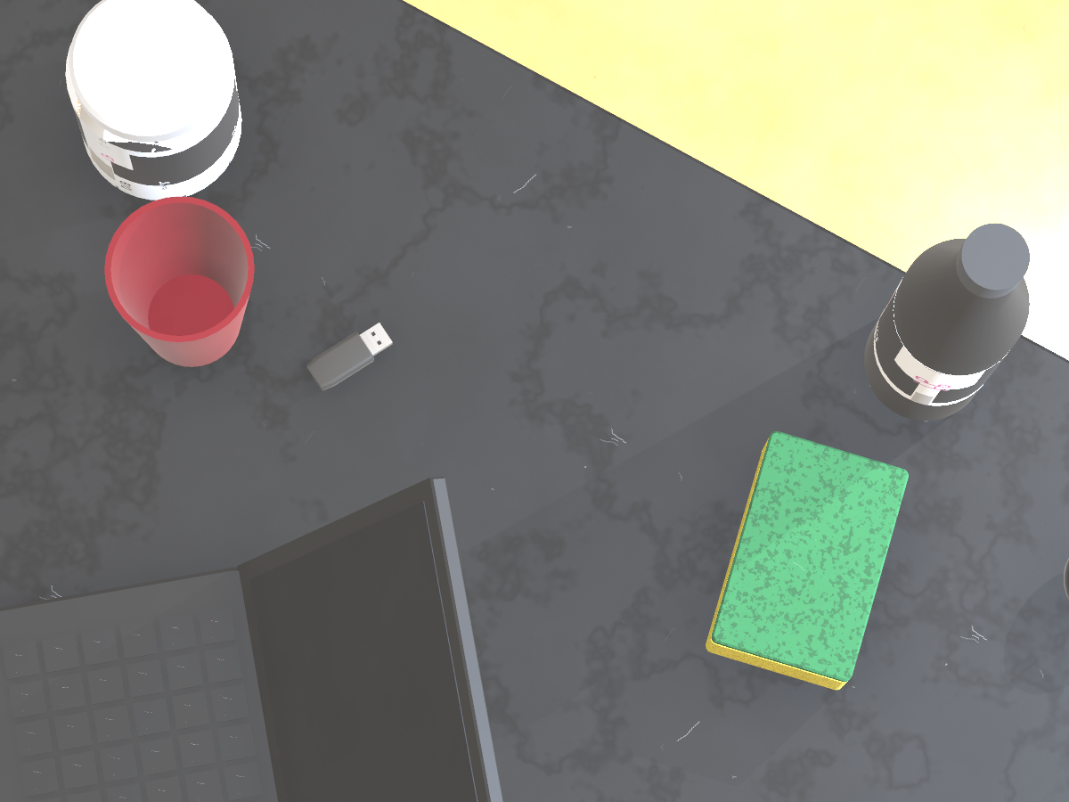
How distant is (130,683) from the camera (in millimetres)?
1847

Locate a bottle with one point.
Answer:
[950,323]

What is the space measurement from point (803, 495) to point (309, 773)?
271 mm

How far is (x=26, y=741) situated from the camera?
1.840m

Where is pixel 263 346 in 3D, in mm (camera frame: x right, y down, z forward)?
(-134, -27, 1894)

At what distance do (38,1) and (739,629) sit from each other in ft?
1.548

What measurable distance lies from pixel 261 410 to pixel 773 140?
0.747 metres

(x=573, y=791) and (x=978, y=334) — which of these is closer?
(x=978, y=334)

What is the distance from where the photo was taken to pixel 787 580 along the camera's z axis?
6.037ft

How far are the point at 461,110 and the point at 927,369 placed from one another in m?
0.287

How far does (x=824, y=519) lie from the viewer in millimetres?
1846

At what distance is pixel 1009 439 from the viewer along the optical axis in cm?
189.8

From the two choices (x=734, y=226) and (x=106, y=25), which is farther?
(x=734, y=226)

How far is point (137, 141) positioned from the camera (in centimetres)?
180.0

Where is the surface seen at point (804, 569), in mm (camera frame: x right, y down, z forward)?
(129, 81, 1841)

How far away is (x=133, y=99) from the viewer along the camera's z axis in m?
1.791

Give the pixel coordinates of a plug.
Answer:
(348, 356)

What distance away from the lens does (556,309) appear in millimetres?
1903
